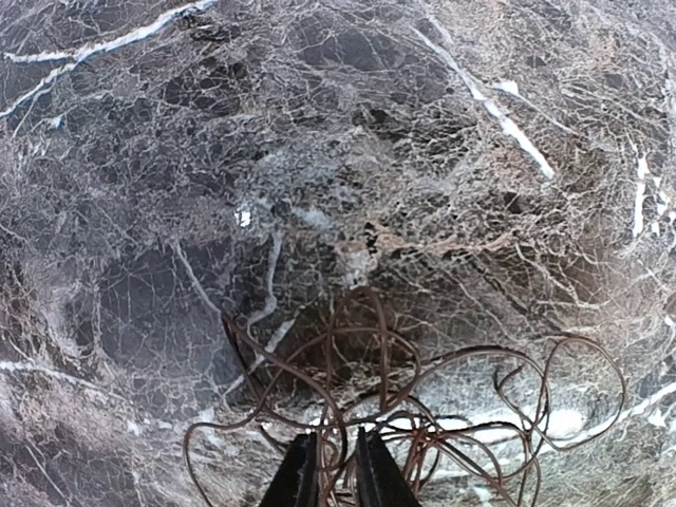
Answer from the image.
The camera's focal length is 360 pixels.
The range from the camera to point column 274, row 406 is fourteen centimetres.
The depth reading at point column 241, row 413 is fourteen centimetres.
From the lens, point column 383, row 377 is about fourteen centimetres away.
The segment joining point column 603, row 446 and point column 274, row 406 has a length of seventeen centimetres.
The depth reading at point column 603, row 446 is thirteen centimetres.
